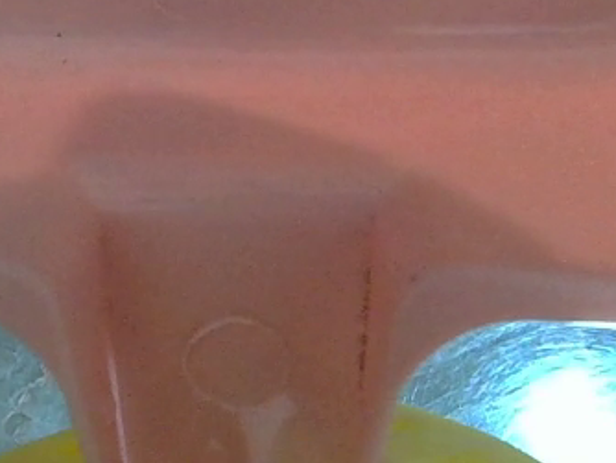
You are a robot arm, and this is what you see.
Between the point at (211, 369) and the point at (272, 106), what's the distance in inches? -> 0.9 in
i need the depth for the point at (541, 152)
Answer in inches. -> 2.5 in
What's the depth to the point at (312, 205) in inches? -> 2.3 in
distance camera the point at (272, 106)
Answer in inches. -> 2.6 in
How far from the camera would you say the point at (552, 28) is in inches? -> 2.9 in
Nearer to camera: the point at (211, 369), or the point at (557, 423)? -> the point at (211, 369)
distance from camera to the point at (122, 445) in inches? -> 2.6 in
